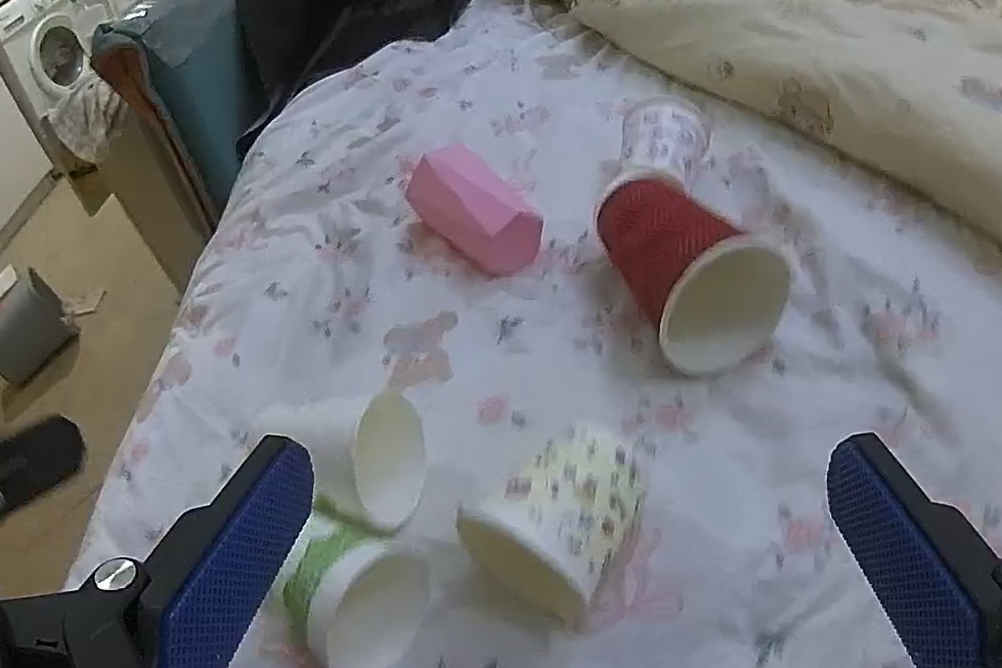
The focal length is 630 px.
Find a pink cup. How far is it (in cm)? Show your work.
Location: (478, 211)
Opposite edges: (448, 243), (502, 179)
Apparent size = √((502 − 448)² + (243 − 179)²) = 84 px
Actual size ≈ 6.1 cm
Distance from the camera = focal length × actual size ÷ apparent size = 630 × 6.1 ÷ 84 = 45.8 cm
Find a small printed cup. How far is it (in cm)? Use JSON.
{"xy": [663, 133], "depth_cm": 45.3}
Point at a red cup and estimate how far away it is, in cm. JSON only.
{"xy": [683, 278], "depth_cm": 32.2}
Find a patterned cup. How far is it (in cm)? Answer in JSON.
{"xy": [558, 527], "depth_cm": 24.0}
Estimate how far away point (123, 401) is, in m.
1.054
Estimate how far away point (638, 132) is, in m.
0.461
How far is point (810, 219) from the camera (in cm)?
42.1
